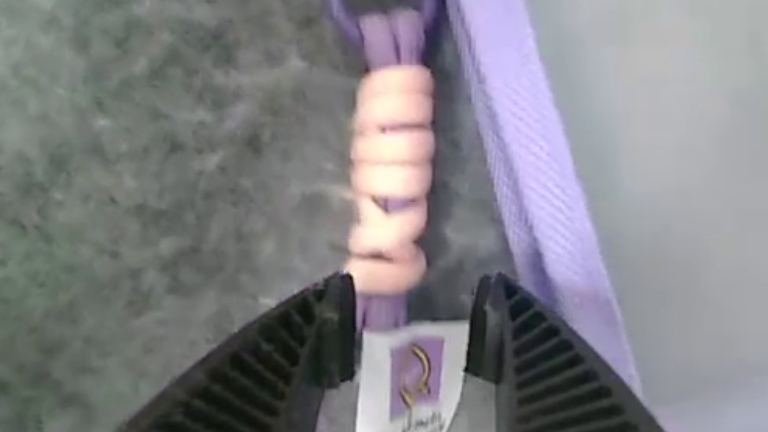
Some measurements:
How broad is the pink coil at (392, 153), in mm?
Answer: 15
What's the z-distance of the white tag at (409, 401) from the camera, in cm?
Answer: 13.8
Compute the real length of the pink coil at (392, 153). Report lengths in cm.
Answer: 4.2
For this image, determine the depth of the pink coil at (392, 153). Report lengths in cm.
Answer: 12.4
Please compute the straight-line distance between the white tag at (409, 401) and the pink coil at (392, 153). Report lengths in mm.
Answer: 51
